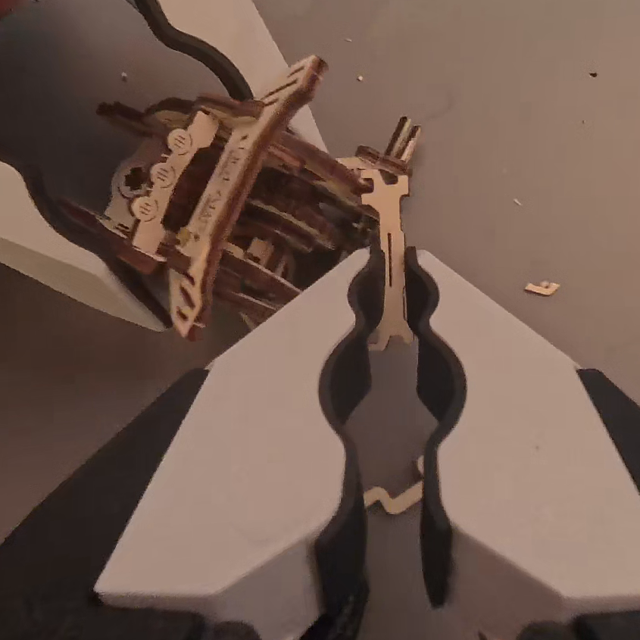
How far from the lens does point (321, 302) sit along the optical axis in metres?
0.11

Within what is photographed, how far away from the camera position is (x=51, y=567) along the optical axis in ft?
0.23

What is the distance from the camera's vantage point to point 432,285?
0.12m

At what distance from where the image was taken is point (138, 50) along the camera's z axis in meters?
0.22

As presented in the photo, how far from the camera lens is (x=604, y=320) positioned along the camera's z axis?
6.31 inches

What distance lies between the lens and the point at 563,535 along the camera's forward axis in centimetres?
6.7
